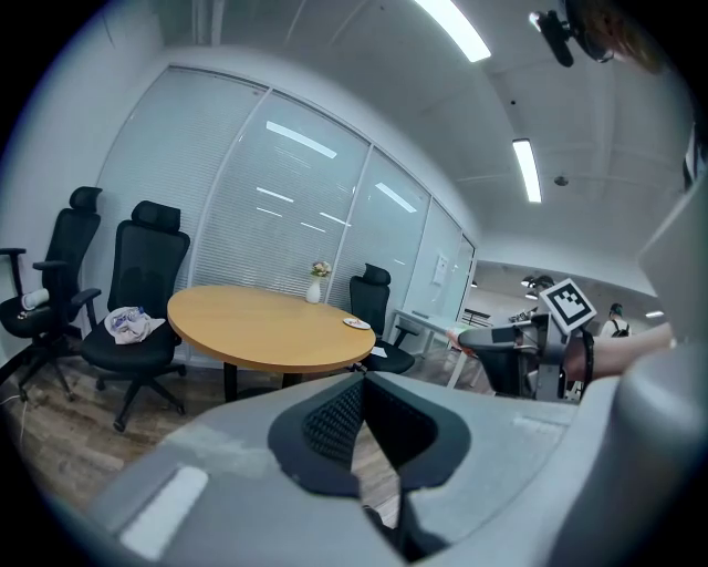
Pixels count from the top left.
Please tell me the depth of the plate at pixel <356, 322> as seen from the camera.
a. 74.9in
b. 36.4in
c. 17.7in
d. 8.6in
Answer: b.
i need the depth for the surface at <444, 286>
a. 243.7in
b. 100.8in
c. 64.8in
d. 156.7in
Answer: b.
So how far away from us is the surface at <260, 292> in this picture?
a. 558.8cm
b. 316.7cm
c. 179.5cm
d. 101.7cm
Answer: d.
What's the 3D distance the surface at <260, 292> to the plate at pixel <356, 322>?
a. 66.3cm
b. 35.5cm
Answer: a.
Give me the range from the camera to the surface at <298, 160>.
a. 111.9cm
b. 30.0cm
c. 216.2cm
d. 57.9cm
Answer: a.
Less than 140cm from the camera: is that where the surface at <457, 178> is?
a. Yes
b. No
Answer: b.
